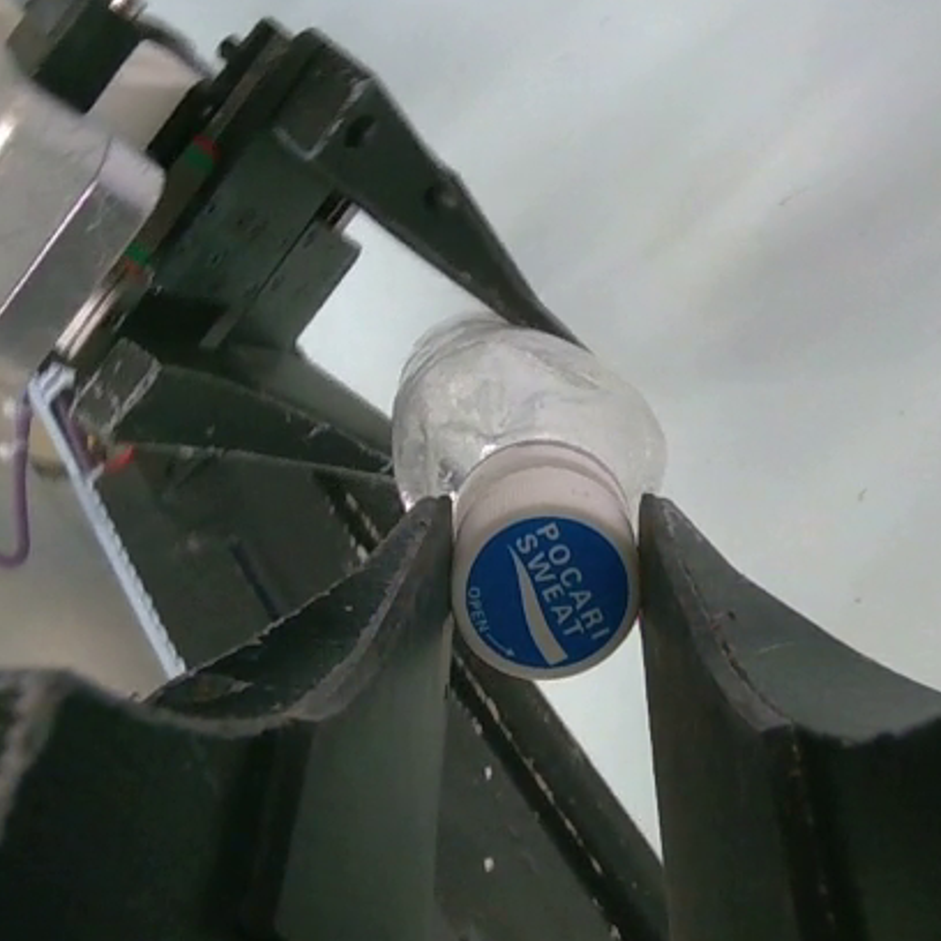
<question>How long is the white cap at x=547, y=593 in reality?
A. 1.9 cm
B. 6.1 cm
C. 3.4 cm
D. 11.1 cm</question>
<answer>C.</answer>
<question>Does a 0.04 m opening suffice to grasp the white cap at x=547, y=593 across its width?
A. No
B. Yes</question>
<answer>B.</answer>
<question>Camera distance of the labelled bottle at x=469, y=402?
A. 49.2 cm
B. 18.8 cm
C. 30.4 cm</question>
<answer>B.</answer>
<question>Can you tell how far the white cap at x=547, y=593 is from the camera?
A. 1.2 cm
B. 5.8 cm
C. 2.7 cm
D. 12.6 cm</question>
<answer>D.</answer>
